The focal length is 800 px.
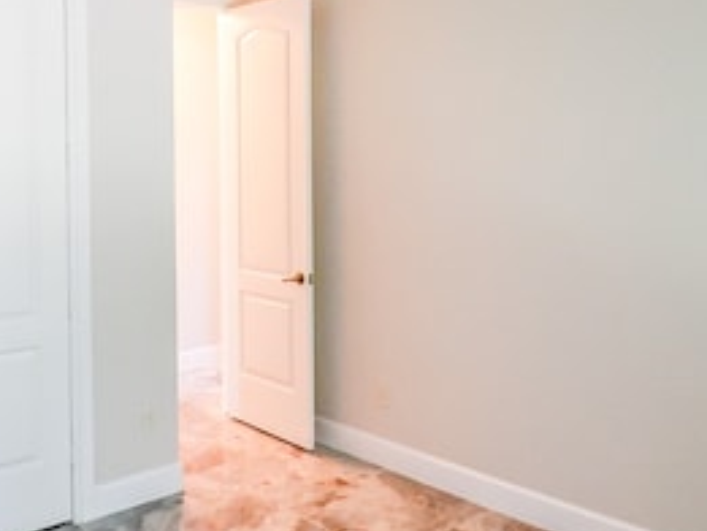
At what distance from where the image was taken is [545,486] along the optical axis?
3.50 m

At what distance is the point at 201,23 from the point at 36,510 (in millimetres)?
3563

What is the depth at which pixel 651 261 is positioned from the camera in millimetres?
3076

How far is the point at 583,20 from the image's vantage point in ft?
10.3

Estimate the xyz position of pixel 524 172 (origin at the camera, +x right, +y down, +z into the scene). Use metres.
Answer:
(0.69, -0.40, 3.38)

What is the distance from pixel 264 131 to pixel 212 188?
1.68 meters

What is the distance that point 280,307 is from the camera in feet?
13.7

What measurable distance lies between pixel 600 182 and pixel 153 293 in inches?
75.1

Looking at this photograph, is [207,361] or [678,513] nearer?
[678,513]

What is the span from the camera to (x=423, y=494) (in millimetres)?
3783

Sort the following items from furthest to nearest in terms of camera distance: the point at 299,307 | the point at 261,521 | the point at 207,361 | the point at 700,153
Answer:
1. the point at 207,361
2. the point at 299,307
3. the point at 261,521
4. the point at 700,153

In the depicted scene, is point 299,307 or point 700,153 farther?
point 299,307

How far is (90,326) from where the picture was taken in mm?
3275

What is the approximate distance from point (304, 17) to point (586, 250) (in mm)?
1734

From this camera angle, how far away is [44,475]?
10.5 ft

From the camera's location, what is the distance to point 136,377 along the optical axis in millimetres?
3481

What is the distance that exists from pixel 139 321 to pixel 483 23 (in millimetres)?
1974

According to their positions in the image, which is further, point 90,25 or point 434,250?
point 434,250

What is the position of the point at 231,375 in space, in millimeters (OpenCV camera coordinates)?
(-719, 611, 4608)

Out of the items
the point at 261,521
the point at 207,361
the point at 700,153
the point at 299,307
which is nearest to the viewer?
the point at 700,153

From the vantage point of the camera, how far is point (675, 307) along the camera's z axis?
3038 mm

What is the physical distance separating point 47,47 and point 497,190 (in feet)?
6.44

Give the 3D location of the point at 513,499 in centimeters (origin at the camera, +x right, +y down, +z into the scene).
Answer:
(64, 96, 359)
